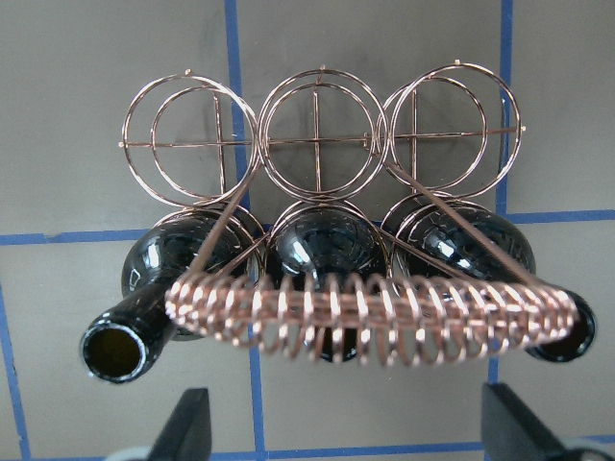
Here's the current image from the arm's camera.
Aiming the tool tip at the coiled handle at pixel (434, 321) without moving forward requires 1 inch to the right and 2 inches up.
Seen from the camera, the coiled handle lies at a depth of 4 inches.
